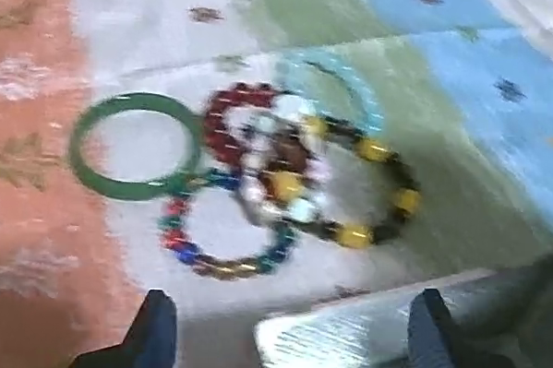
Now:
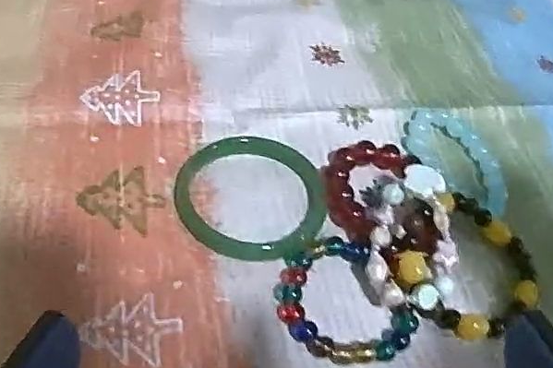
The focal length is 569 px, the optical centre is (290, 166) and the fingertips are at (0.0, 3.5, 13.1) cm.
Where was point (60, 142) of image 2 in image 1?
out of view
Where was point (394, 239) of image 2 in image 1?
[268, 163]
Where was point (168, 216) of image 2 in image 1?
[62, 171]
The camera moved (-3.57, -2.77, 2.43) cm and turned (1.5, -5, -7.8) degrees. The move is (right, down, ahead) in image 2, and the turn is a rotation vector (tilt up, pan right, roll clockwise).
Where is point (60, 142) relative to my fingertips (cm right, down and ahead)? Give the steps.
Match in image 1: out of view, so can't triangulate
Depth by eye ≈ 27.5 cm
Right of the camera ≈ -11.8 cm
Down from the camera ≈ -1.3 cm
Offset = (right, down, depth) − fingertips = (-11.8, -1.3, 27.5) − (0.0, 3.5, 13.1) = (-11.8, -4.8, 14.4) cm
If I closed now, would that point be between the fingertips? no
